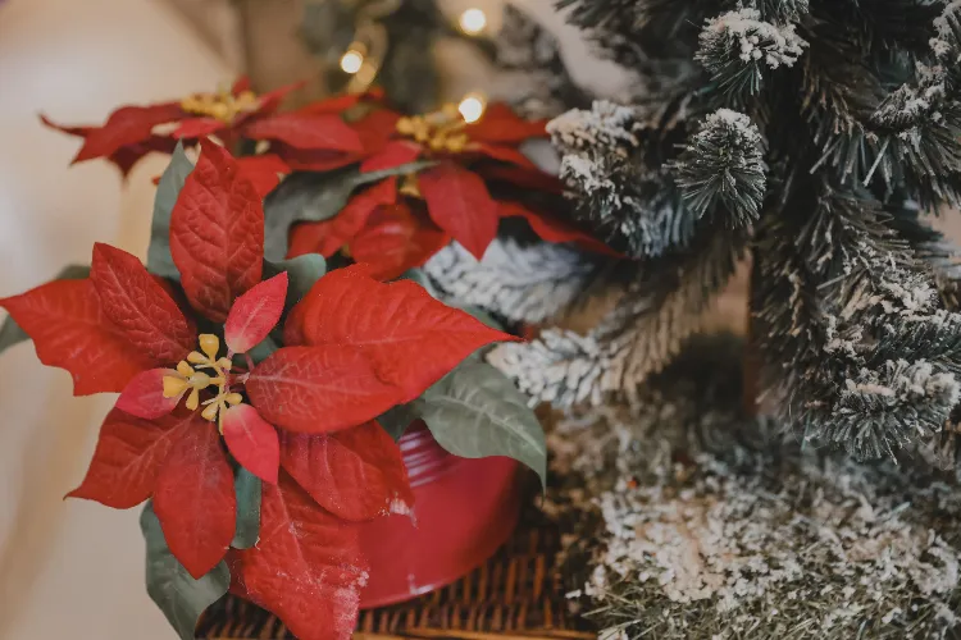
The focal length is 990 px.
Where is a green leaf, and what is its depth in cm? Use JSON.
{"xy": [315, 200], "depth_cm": 46.9}
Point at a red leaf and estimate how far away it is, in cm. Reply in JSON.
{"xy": [390, 327], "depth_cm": 37.7}
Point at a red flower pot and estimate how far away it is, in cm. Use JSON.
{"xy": [438, 521], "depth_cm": 46.1}
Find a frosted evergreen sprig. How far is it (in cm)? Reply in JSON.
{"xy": [624, 330], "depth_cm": 47.7}
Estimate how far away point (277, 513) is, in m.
0.395
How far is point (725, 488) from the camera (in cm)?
48.3
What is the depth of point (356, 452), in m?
0.387
